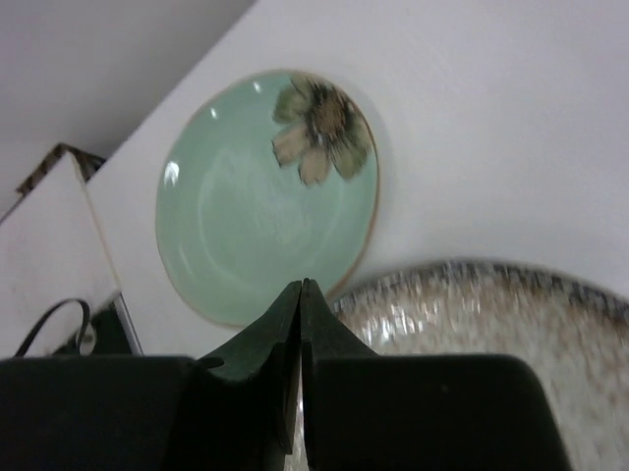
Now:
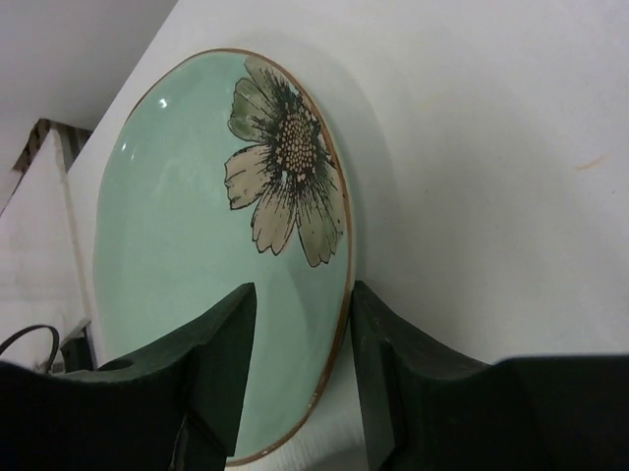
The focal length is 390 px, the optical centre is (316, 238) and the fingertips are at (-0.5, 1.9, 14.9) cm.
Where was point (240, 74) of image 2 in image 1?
[284, 84]
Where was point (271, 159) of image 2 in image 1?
[309, 129]
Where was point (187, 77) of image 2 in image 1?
[237, 93]
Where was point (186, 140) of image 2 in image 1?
[236, 135]
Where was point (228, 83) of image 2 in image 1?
[273, 92]
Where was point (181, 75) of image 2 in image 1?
[232, 92]
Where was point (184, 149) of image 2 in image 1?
[235, 141]
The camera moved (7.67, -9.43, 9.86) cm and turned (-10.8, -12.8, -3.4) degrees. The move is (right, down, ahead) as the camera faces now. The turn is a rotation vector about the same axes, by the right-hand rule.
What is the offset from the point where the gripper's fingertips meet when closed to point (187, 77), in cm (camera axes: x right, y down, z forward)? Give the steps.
Match in image 1: (237, 93)
Lens distortion: small
Corrected for the turn = (237, 93) rotated by (10.8, 12.8, 3.4) degrees = (334, 3)
Shift in x = 334 - 187 = 147 px
Pixels from centre = 334 - 316 = 18 px
Depth = (focal length × move right - pixels from centre × move ahead) / shift = (390 × 7.67 - 18 × 9.86) / 147 = (2991.3 - 177.48) / 147 = 2813.82 / 147 = 19.1 cm
Right of the camera = (x - centre x) × depth / focal length = (187 - 316) × 19.1 / 390 = -6.3 cm
Down from the camera = (y - centre y) × depth / focal length = (77 - 238) × 19.1 / 390 = -7.9 cm
From the fingertips = (right, down, depth) - fingertips = (-6.3, -7.9, 19.1) - (-0.5, 1.9, 14.9) = (-5.8, -9.8, 4.2) cm
Is that point where the fingertips would close? no
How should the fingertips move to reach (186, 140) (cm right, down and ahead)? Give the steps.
Match in image 1: (236, 135)
Lens distortion: small
Corrected for the turn = (236, 135) rotated by (10.8, 12.8, 3.4) degrees = (331, 52)
Shift in x = 331 - 186 = 145 px
Pixels from centre = 331 - 316 = 15 px
Depth = (focal length × move right - pixels from centre × move ahead) / shift = (390 × 7.67 - 15 × 9.86) / 145 = (2991.3 - 147.9) / 145 = 2843.4 / 145 = 19.6 cm
Right of the camera = (x - centre x) × depth / focal length = (186 - 316) × 19.6 / 390 = -6.5 cm
Down from the camera = (y - centre y) × depth / focal length = (140 - 238) × 19.6 / 390 = -4.9 cm
From the fingertips = (right, down, depth) - fingertips = (-6.5, -4.9, 19.6) - (-0.5, 1.9, 14.9) = (-6.0, -6.8, 4.7) cm
Is that point where the fingertips would close? no
